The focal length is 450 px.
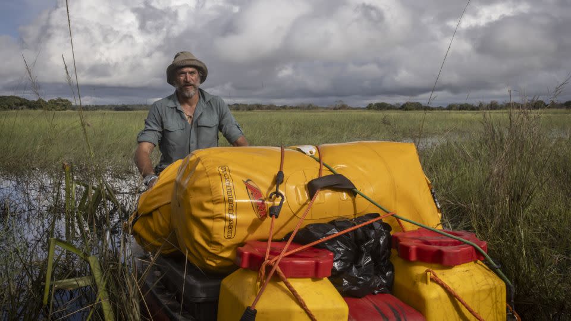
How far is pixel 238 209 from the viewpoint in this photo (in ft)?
5.76

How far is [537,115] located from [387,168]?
73.5 inches

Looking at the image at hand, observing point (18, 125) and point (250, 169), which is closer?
point (250, 169)

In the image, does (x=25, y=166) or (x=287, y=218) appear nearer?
(x=287, y=218)

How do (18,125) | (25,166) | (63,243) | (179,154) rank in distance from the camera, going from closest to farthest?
(63,243), (179,154), (25,166), (18,125)

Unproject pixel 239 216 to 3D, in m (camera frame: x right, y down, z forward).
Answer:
(-0.18, 0.22, 1.76)

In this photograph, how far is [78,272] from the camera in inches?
103

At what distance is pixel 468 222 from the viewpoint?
11.5 feet

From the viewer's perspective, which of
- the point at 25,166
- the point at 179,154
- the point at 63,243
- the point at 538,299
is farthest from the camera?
the point at 25,166

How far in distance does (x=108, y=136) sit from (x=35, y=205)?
14.1 ft

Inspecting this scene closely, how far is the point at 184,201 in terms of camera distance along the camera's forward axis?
183 cm

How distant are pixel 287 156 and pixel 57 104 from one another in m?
1.78

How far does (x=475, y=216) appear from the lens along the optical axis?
11.0ft

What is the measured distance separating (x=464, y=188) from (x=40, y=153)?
18.8 ft

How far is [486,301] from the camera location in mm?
1808

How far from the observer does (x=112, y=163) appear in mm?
6676

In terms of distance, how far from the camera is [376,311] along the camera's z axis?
1703 mm

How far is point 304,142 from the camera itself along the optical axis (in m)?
10.1

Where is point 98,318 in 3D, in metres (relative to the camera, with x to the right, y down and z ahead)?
(-0.89, 0.75, 2.15)

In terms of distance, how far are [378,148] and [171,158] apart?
2280 millimetres

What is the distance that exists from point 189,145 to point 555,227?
2.84 metres

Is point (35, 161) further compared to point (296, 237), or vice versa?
point (35, 161)

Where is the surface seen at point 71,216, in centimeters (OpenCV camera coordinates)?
(-105, 27, 221)
